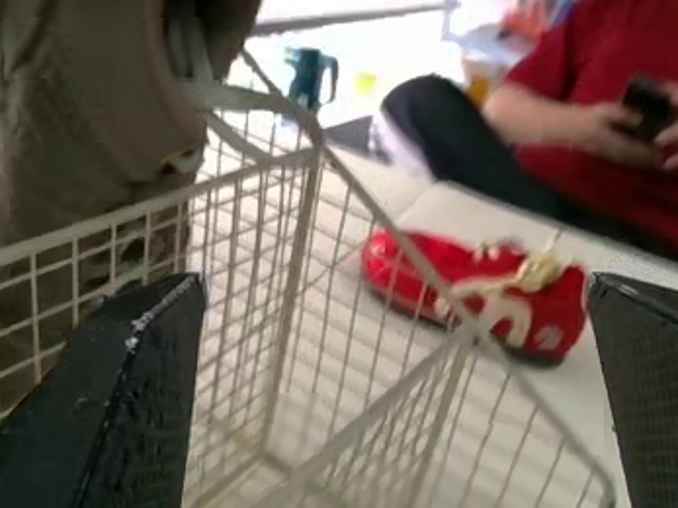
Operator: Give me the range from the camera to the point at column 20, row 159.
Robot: 19.9 centimetres.
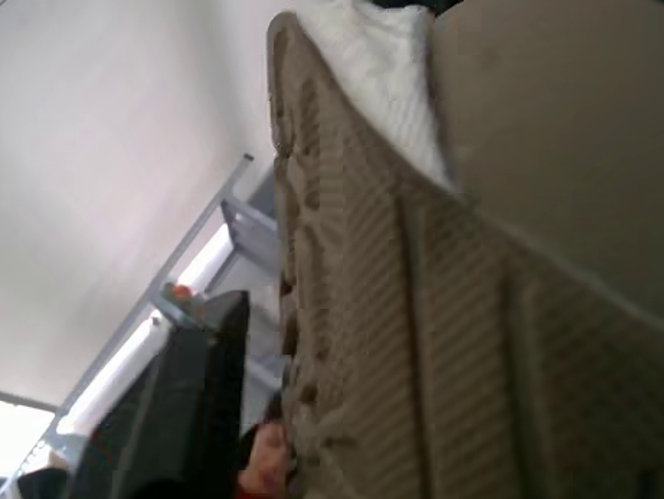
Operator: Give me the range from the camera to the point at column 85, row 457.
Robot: 6.3 centimetres.
